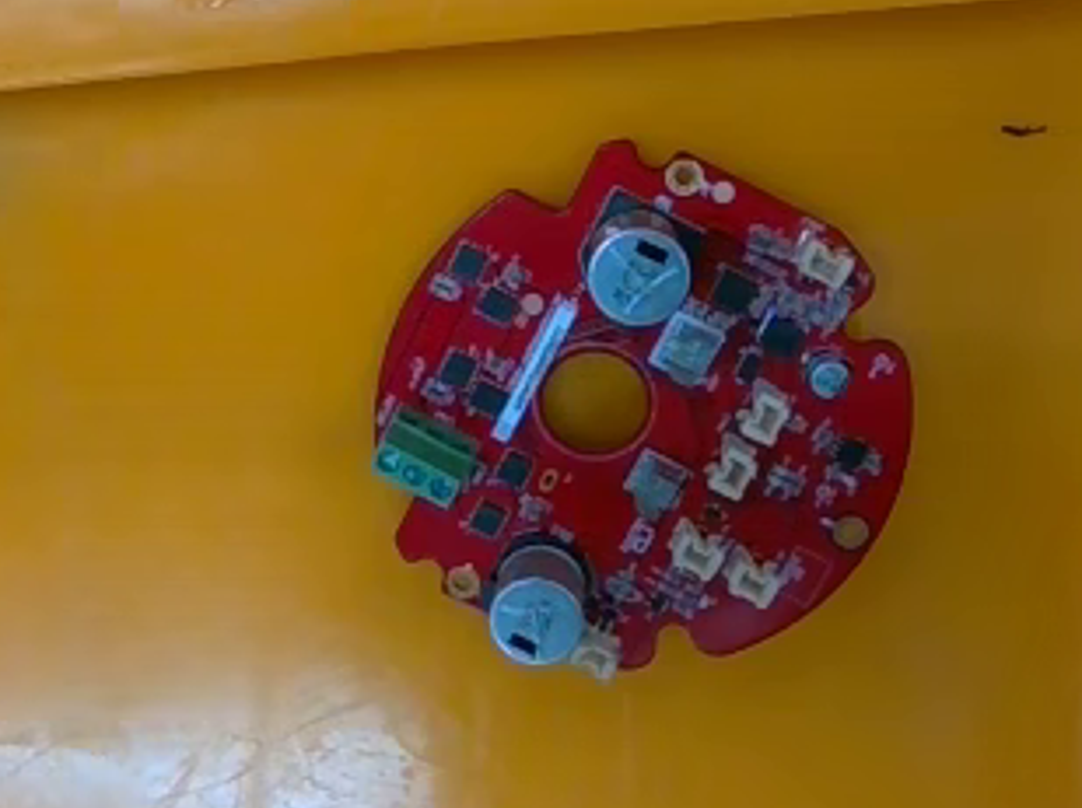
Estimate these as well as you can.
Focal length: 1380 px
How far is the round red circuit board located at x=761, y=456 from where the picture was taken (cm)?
Maybe 24 centimetres.
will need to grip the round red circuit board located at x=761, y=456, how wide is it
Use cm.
Close to 9 centimetres.
